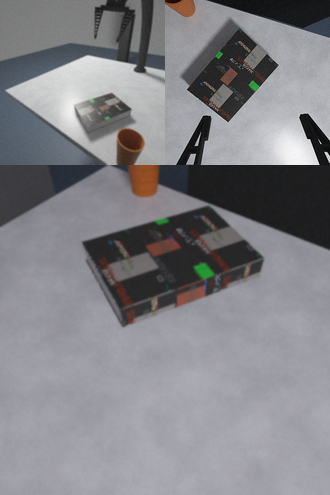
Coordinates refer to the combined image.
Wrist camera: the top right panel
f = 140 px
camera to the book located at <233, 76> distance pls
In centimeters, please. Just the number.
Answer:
39.1
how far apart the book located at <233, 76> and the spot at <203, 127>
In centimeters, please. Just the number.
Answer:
29.4
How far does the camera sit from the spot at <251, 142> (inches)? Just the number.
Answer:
18.3
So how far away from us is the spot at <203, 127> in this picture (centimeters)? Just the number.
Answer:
10.2
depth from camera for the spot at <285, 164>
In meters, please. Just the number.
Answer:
0.494
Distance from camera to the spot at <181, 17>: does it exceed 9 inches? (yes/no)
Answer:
yes
